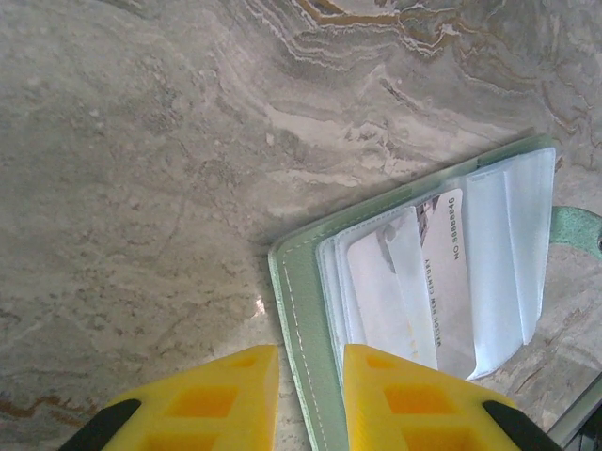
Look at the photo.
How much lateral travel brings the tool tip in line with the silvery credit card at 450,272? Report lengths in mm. 53 to the right
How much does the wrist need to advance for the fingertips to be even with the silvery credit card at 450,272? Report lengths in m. 0.051
